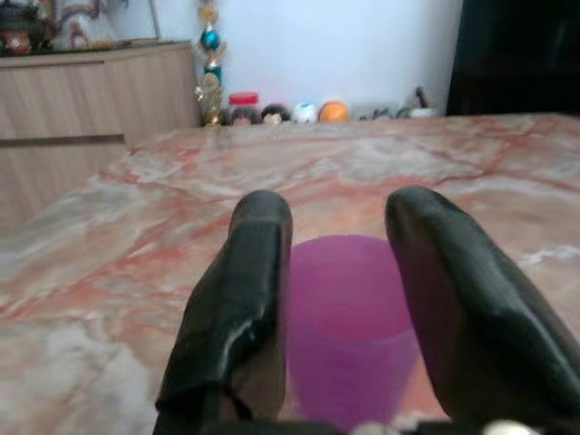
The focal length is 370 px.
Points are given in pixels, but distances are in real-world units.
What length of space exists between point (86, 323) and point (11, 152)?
79.7cm

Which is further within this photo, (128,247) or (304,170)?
(304,170)

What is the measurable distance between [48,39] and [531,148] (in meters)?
1.126

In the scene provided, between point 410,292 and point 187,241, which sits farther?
point 187,241

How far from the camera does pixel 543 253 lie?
0.306 m

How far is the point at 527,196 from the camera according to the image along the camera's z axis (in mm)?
407

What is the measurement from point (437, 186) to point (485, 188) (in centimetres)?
5.4

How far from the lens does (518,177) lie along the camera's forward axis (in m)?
0.455

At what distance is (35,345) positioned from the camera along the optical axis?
0.811 feet

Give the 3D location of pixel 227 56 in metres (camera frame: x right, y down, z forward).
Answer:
(-0.211, -0.542, 1.257)

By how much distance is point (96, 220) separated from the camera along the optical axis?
415 mm

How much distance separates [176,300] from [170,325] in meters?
0.027

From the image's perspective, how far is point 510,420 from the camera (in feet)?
0.213

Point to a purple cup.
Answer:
(349, 318)

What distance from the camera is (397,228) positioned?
0.318 feet

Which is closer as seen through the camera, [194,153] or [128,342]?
[128,342]

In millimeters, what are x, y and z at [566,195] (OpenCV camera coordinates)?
(308, -20, 402)

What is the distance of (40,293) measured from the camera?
0.299m
